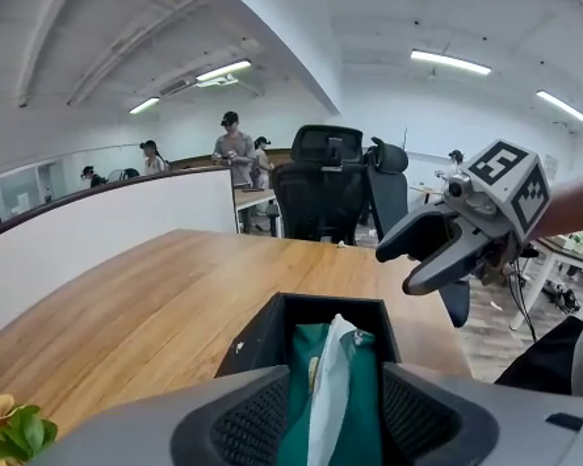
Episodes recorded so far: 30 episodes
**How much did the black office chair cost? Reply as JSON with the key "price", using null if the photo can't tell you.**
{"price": null}

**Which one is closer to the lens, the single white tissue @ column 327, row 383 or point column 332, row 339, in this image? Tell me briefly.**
The single white tissue @ column 327, row 383 sits closer.

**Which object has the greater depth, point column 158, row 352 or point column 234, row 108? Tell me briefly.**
That's point column 234, row 108.

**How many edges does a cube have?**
12 edges

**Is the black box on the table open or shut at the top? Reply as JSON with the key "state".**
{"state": "open"}

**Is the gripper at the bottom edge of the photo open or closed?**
Open

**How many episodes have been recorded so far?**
30 episodes

